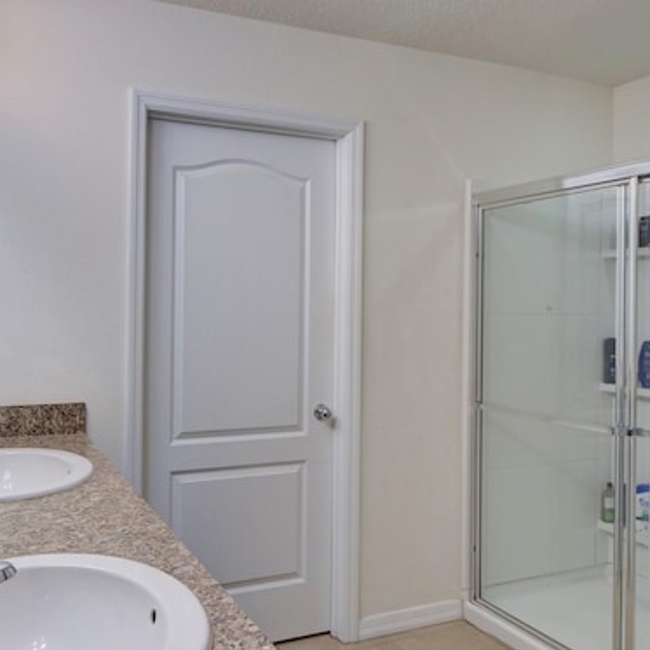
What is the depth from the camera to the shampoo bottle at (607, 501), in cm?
233.8
